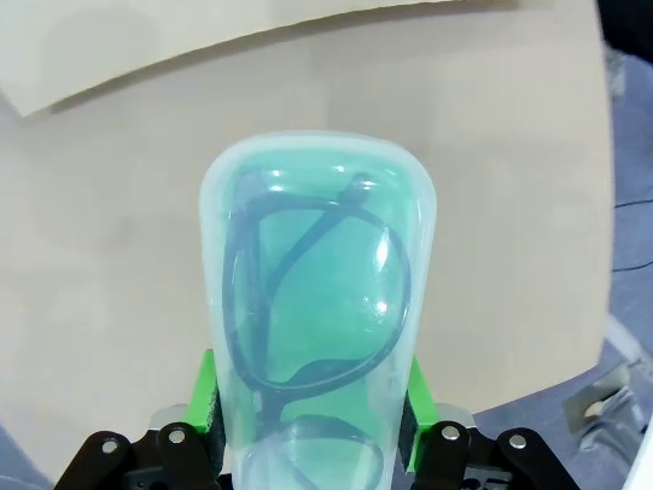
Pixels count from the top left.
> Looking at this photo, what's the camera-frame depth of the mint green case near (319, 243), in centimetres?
~10.3 cm.
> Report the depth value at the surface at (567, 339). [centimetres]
~34.6 cm.
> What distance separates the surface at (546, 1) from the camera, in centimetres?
~23.6 cm.
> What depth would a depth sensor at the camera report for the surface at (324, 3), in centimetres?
~20.5 cm.
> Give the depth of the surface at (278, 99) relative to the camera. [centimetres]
~25.1 cm.
